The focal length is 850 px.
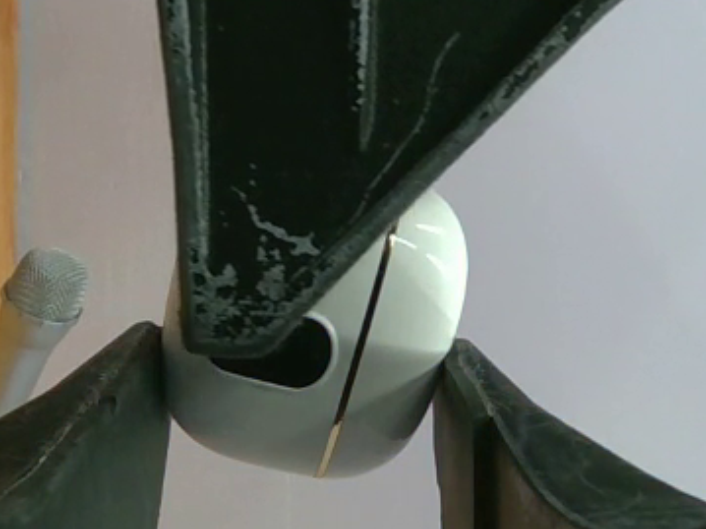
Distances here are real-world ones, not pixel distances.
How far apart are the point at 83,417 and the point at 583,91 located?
0.617 metres

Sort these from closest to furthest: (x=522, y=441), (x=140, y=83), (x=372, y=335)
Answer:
1. (x=522, y=441)
2. (x=372, y=335)
3. (x=140, y=83)

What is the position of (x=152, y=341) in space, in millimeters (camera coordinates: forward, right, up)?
(138, -33, -13)

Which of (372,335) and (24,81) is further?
(24,81)

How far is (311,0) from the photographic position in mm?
105

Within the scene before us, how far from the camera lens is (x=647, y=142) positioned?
0.652m

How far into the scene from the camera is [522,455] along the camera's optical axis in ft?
0.290

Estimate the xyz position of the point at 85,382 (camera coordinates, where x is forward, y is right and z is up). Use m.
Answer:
(0.117, -0.037, -0.016)

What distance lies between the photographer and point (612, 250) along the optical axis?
0.651 m

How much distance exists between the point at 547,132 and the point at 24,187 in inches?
17.44

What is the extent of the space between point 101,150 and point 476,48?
0.658 metres

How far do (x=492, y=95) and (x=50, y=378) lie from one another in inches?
26.52

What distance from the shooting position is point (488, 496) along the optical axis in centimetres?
9.4

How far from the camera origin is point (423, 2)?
104 mm

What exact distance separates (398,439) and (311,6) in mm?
66

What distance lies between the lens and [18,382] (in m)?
0.526

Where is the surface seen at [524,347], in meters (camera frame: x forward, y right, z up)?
(0.656, 0.132, -0.063)

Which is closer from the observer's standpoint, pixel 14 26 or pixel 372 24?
pixel 372 24

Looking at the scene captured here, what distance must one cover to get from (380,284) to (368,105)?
0.090ft

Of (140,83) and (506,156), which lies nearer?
(506,156)

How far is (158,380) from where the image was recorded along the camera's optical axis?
13.3 centimetres

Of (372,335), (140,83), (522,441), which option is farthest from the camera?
(140,83)

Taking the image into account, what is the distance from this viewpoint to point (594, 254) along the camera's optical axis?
653 mm
